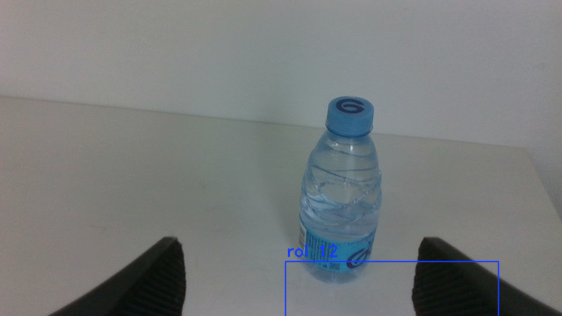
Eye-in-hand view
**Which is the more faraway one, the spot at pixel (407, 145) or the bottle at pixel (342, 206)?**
Of the spot at pixel (407, 145) and the bottle at pixel (342, 206), the one sitting further away is the spot at pixel (407, 145).

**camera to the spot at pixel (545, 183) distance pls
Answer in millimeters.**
The spot at pixel (545, 183) is at a depth of 534 millimeters.

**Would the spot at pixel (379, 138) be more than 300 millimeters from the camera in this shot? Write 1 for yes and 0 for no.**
1

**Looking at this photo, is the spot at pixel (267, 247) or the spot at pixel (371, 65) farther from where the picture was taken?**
Seen from the camera, of the spot at pixel (267, 247) and the spot at pixel (371, 65) the further one is the spot at pixel (371, 65).

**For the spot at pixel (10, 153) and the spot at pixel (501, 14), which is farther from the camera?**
Given the spot at pixel (10, 153) and the spot at pixel (501, 14), the farther one from the lens is the spot at pixel (10, 153).

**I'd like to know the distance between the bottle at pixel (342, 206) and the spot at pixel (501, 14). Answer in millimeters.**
The distance from the bottle at pixel (342, 206) to the spot at pixel (501, 14) is 290 millimeters.

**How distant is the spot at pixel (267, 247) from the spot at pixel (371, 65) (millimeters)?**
As the crow flies, the spot at pixel (371, 65) to the spot at pixel (267, 247) is 247 millimeters.

